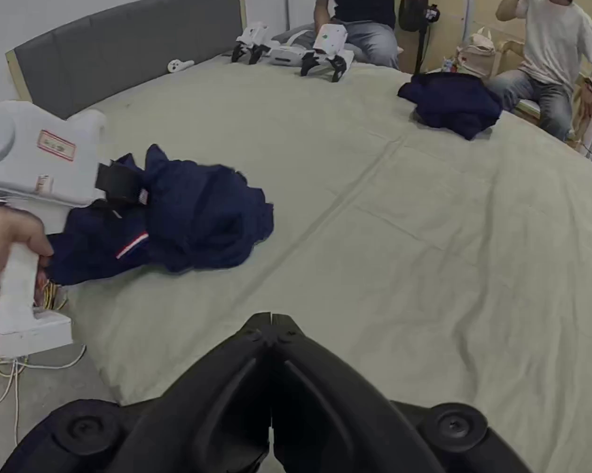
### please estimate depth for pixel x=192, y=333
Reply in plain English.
The distance between the lens and pixel x=192, y=333 is 26.7 centimeters.

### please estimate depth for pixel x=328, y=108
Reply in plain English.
The distance between the lens and pixel x=328, y=108 is 61.7 centimeters.

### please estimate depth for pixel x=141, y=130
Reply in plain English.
The distance between the lens and pixel x=141, y=130 is 59.4 centimeters.

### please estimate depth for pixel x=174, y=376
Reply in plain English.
The distance between the lens and pixel x=174, y=376 is 23.4 centimeters.

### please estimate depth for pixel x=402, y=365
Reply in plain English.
The distance between the lens and pixel x=402, y=365 is 24.2 centimeters.

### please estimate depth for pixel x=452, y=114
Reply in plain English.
The distance between the lens and pixel x=452, y=114 is 52.3 centimeters.

